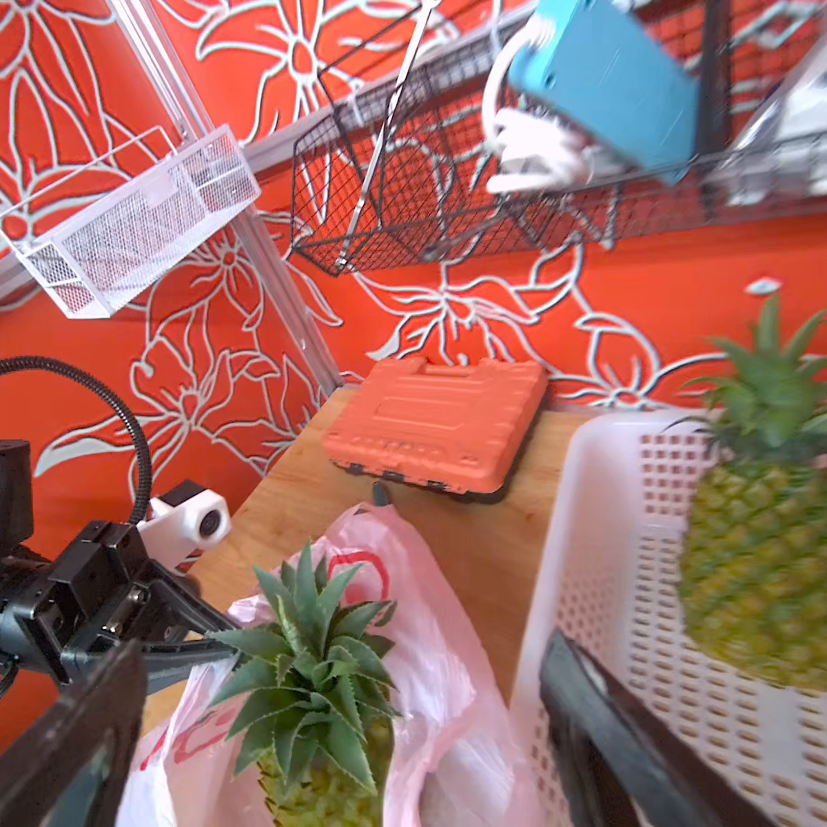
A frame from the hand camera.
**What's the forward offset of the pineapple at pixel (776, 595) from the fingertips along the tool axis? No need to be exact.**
15 centimetres

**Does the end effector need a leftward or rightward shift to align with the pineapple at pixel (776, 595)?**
right

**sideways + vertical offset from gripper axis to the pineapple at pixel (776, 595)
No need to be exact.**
right by 27 centimetres and down by 15 centimetres

